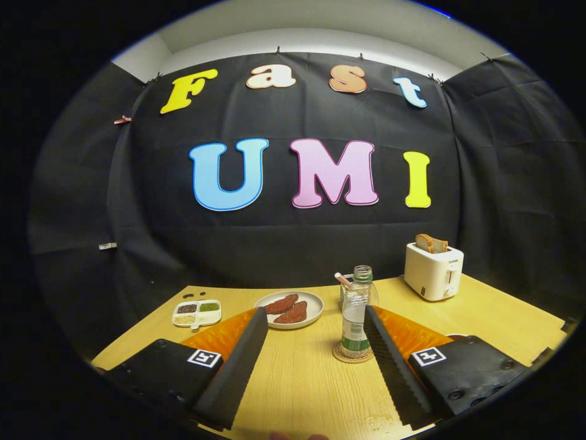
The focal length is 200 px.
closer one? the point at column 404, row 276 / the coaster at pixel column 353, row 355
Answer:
coaster at pixel column 353, row 355
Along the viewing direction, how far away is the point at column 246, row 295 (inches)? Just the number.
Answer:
24.4
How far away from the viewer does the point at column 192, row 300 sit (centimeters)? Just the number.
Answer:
56.7
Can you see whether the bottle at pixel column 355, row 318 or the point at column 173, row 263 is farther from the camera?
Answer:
point at column 173, row 263
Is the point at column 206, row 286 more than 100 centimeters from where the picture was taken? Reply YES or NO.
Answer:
NO
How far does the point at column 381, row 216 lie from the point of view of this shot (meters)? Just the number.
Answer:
0.741
